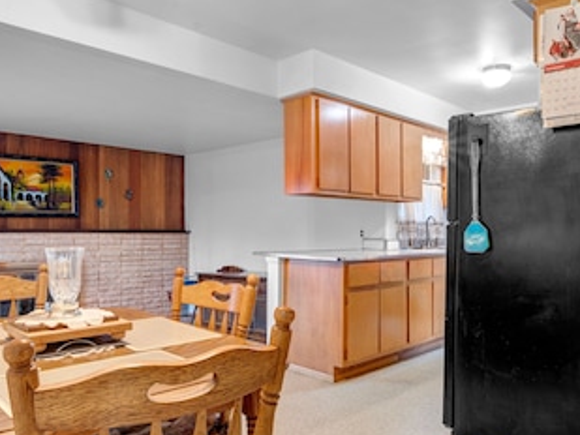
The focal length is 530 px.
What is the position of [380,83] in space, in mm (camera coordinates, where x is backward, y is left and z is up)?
(-4249, -727, 1077)

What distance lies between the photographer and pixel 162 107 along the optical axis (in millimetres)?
4359

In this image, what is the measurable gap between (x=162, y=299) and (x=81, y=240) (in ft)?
4.01

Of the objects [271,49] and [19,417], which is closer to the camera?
[19,417]

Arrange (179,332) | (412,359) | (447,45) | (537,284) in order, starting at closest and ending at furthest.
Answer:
(179,332) → (537,284) → (447,45) → (412,359)

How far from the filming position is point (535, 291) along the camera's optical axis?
228cm

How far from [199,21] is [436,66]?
1855mm

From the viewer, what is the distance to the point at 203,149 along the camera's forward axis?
21.1ft

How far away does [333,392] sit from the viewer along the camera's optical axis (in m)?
3.39

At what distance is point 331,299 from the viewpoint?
3.70m

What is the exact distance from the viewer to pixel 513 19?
10.2 feet

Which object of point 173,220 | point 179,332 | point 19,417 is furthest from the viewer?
point 173,220

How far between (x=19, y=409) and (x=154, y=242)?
597 centimetres

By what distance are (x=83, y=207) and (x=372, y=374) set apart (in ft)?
12.6

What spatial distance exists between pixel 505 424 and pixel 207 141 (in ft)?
14.4

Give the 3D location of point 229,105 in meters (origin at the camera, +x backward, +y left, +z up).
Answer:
(-4.20, 0.47, 0.88)

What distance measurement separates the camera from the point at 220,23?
3128 millimetres

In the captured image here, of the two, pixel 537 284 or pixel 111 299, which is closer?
pixel 537 284

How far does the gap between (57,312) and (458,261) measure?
1.82 metres

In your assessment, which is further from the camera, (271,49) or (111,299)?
(111,299)

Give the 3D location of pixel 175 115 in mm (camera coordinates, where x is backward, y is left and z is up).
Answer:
(-4628, 995, 887)

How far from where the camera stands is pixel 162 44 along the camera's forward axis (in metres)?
3.09

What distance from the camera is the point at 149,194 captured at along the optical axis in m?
6.57
